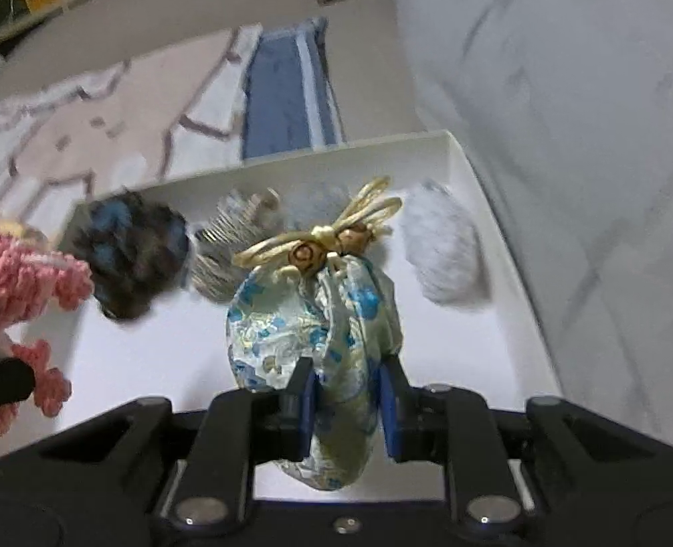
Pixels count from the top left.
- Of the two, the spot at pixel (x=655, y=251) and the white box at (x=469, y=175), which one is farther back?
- the white box at (x=469, y=175)
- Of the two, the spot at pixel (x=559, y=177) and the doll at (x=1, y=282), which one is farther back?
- the spot at pixel (x=559, y=177)
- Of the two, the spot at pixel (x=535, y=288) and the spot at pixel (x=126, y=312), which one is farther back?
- the spot at pixel (x=126, y=312)
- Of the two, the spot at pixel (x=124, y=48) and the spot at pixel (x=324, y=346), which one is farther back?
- the spot at pixel (x=124, y=48)
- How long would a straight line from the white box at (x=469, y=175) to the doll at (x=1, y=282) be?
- ~28.1 cm
